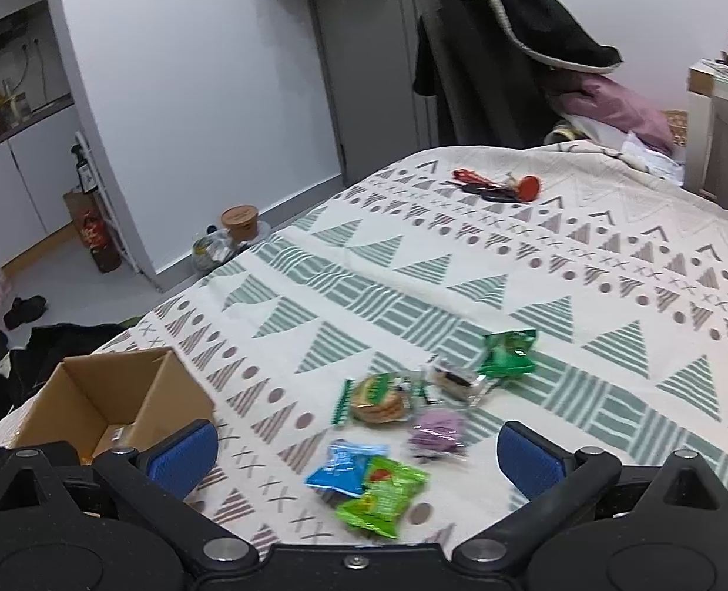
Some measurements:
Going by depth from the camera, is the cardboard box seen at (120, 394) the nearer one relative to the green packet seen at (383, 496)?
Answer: no
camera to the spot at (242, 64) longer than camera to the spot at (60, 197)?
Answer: no
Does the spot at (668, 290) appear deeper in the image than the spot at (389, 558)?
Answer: yes
